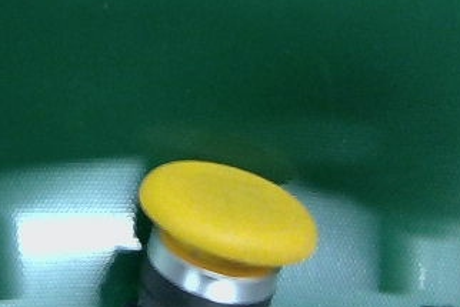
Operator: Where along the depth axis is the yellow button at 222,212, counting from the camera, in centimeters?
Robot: 13.8 cm
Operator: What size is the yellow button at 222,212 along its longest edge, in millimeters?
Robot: 38 mm
